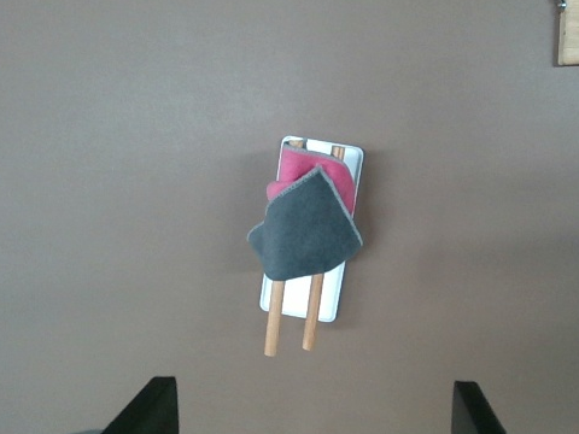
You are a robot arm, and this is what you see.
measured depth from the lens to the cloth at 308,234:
0.495 m
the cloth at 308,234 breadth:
0.108 m
